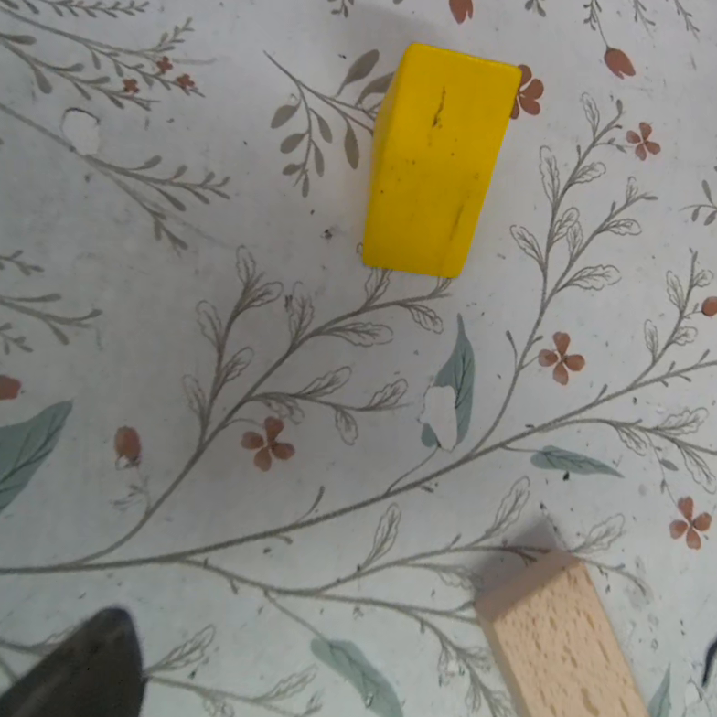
For horizontal centring in the image, the tan block at x=547, y=627 has to move to the left.
Considering only the image's vertical axis, the way the tan block at x=547, y=627 lies from the yellow block at x=449, y=98 is down.
